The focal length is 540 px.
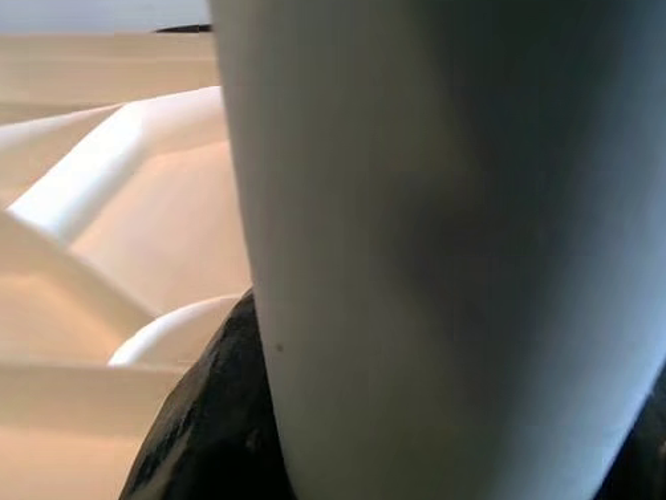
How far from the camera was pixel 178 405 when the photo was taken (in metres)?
0.064

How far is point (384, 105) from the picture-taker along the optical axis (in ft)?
0.138

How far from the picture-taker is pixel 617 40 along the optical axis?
35mm

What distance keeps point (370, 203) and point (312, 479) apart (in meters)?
0.032

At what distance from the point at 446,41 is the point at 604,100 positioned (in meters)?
0.012

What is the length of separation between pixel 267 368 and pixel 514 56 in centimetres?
4.1

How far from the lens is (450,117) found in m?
0.040

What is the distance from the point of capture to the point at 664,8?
34 mm

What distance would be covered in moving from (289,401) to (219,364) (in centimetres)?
1.3

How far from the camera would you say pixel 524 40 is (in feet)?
0.118

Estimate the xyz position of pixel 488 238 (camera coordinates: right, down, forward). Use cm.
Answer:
(1.3, -0.1, 4.5)

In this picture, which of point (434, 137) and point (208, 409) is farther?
point (208, 409)

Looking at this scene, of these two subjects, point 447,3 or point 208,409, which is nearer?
point 447,3

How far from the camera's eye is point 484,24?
0.036 metres

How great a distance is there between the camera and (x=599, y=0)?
0.111 ft

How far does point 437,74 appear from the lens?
0.128ft

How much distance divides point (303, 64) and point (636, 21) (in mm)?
25

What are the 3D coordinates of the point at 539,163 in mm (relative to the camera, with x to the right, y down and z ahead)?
(16, -7, 40)

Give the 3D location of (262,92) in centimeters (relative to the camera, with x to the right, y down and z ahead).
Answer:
(-0.6, -1.4, 4.7)

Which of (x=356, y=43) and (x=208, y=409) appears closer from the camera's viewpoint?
(x=356, y=43)
